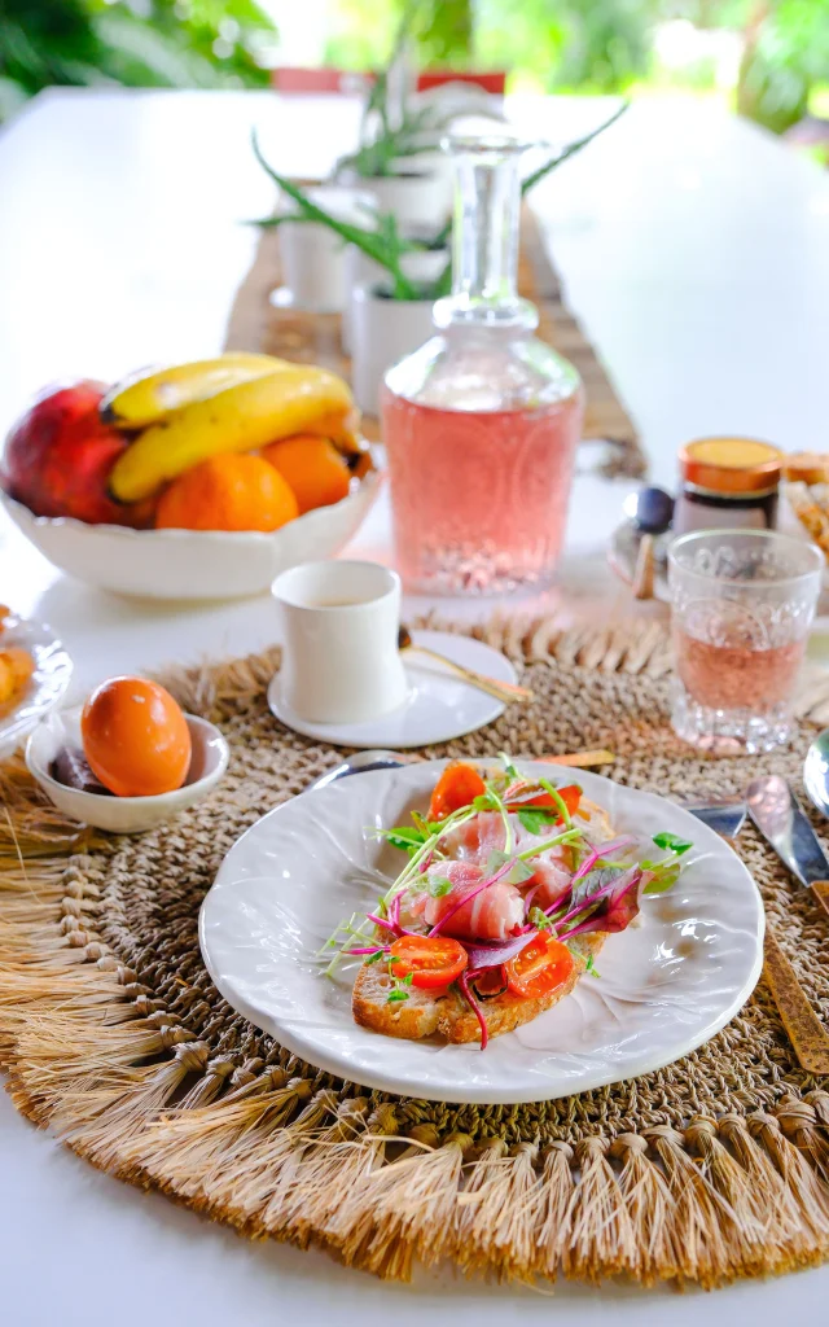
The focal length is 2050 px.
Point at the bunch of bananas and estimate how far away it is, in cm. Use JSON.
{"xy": [219, 415], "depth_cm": 115.3}
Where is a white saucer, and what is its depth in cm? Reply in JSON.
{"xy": [422, 704], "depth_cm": 105.7}
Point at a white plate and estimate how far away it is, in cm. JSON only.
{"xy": [526, 1060], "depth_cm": 80.3}
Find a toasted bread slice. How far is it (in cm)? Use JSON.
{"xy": [452, 1003], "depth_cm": 81.7}
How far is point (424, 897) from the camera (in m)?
0.858
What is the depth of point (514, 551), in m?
1.197
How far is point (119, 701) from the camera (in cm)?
95.0
